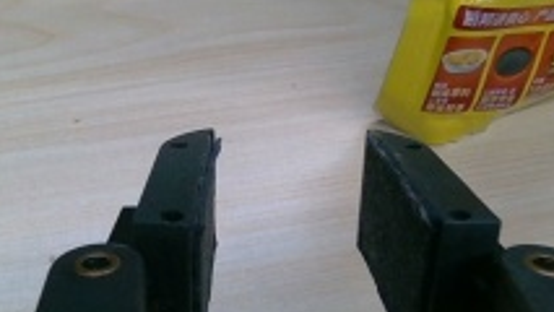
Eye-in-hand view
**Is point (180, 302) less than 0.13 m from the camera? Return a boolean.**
True

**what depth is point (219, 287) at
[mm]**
Somewhere near 150 mm.

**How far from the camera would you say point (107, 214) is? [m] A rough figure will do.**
About 0.16 m from the camera.

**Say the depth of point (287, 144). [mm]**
Maybe 184 mm.

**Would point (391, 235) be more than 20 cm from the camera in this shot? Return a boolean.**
False

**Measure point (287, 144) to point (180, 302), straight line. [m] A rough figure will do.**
Roughly 0.11 m.

